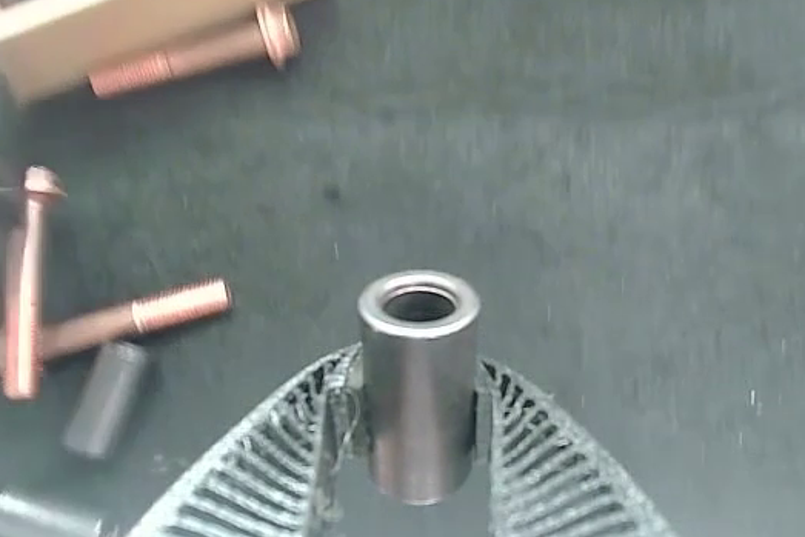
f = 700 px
**Estimate the sleeve's real width, not how big it looks in the image. Measure in mm.**
19 mm

**What depth would a depth sensor at the camera report for the sleeve in mm?**
115 mm

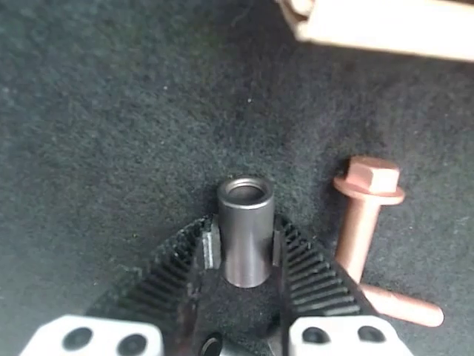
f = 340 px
**Estimate the dark grey sleeve's real width, not how big it looks in the image. Measure in mm.**
17 mm

**What depth would a depth sensor at the camera report for the copper bolt in mm?**
108 mm

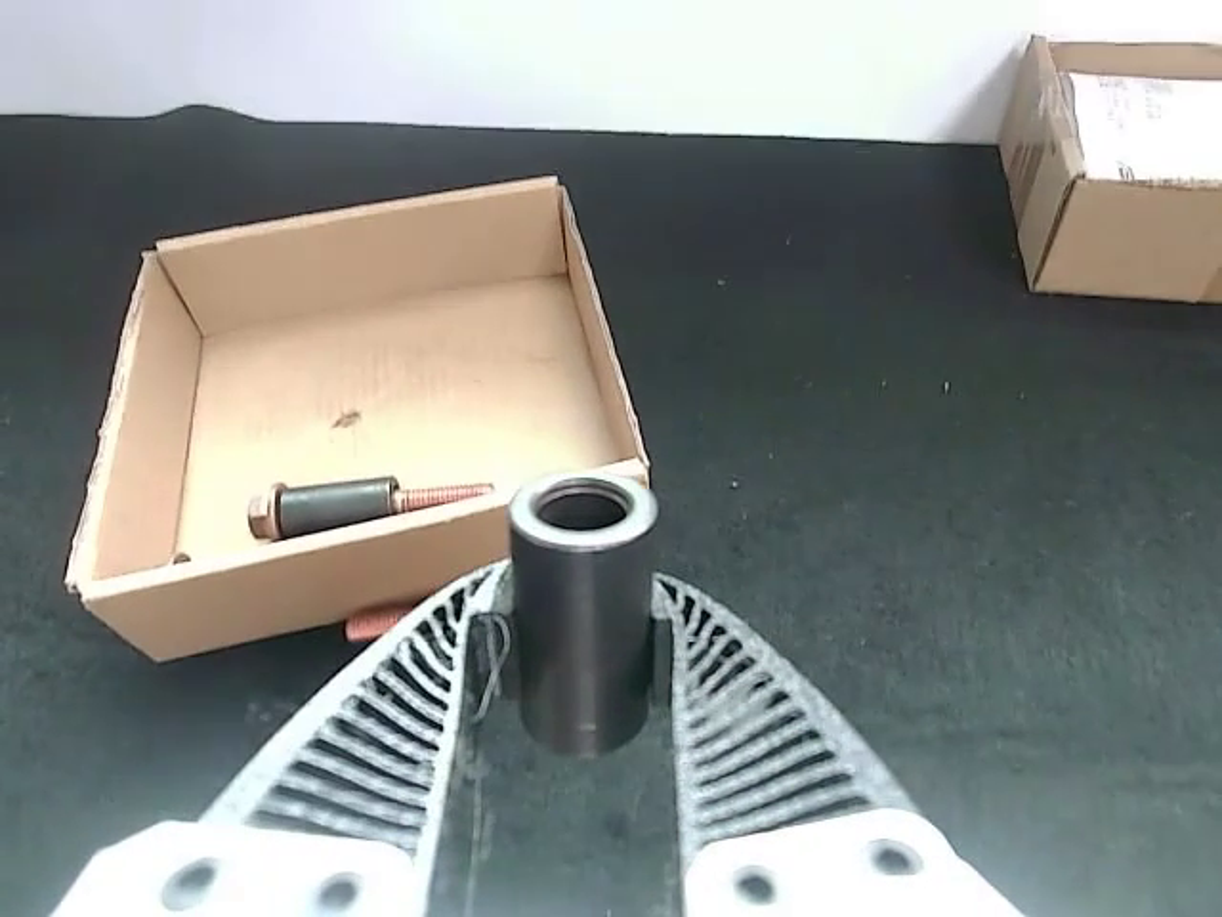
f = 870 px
**Estimate the black cylindrical sleeve's real width, not how big it looks in the image. Measure in mm.**
18 mm

**What depth would a depth sensor at the camera report for the open brown cardboard box in mm?**
270 mm

